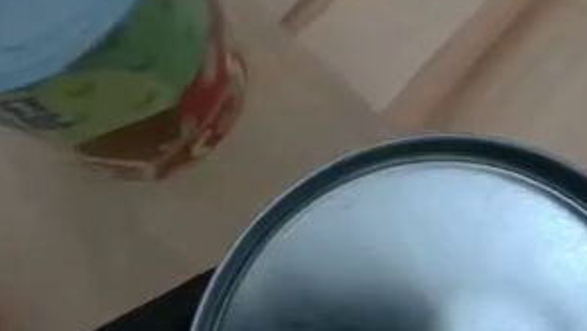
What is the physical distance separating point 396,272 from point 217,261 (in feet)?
0.37

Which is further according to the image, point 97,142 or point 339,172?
point 97,142

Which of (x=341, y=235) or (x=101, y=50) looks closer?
(x=341, y=235)

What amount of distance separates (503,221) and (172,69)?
85mm

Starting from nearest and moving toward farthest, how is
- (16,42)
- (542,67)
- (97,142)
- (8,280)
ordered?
(16,42) → (97,142) → (8,280) → (542,67)

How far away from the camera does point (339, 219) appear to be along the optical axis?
8.4cm

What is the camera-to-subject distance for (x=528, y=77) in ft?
0.77

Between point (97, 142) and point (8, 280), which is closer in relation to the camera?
point (97, 142)

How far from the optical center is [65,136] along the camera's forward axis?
0.14 m

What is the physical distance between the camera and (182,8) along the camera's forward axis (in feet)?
0.44

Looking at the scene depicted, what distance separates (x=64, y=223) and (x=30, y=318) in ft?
0.09

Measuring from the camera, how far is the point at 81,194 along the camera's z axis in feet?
0.64

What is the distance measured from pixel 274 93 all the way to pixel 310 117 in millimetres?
13

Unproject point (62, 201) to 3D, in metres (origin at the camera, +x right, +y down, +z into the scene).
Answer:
(-0.066, 0.011, 0.194)

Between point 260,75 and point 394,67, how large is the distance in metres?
0.07

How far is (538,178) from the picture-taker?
3.22 inches

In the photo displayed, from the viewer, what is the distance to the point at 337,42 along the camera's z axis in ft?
0.81

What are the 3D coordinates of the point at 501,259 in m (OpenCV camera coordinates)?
(0.027, 0.012, 0.080)

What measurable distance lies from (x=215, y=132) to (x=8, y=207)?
0.210 feet

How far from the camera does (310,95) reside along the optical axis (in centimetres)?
19.5

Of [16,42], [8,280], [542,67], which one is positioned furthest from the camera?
[542,67]

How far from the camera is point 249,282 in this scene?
0.08m

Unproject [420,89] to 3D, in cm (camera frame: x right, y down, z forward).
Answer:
(4.8, -2.9, 23.9)
